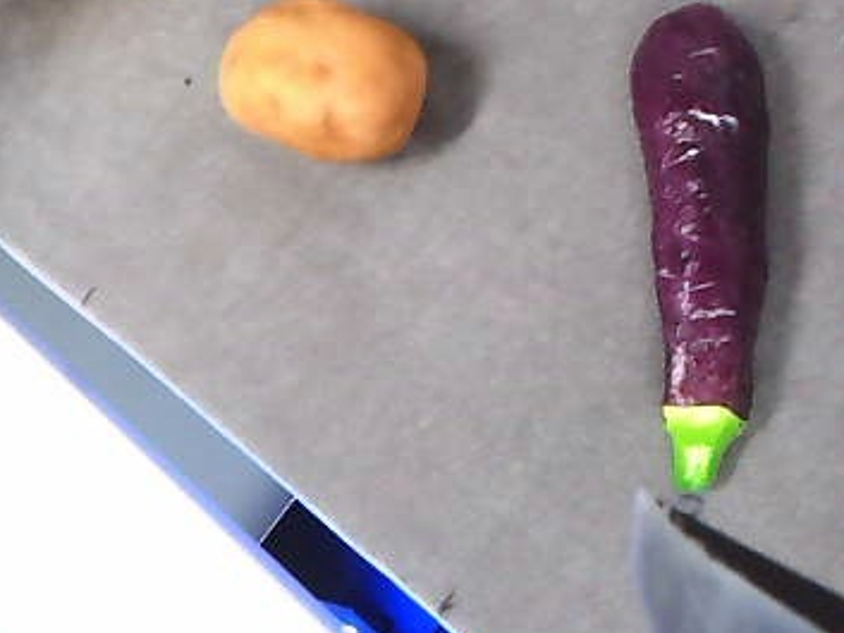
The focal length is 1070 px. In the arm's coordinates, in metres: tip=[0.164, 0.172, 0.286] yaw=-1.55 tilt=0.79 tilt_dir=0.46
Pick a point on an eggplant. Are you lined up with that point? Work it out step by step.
Eggplant: pixel (704, 216)
Where the gripper would land if lowered straight down: (591, 631)
Offset right in the picture ≈ 0.054 m
Offset up in the picture ≈ 0.131 m
Picture right, in the arm's axes = (cos(yaw), sin(yaw)) = (cos(-1.55), sin(-1.55)) = (0.021, -1.000)
Picture up, in the arm's axes = (-sin(yaw), cos(yaw)) = (1.000, 0.021)
Move = offset right × picture right + offset up × picture up = 0.054 × (0.021, -1.000) + 0.131 × (1.000, 0.021) = (0.132, -0.051) m
Target = tip + move = (0.164, 0.172) + (0.132, -0.051) = (0.296, 0.121) m
Length of the move = √(0.132² + (-0.051)²) = 0.142 m
Lined up (within 0.02 m)? 0.142 ≥ 0.02, so no
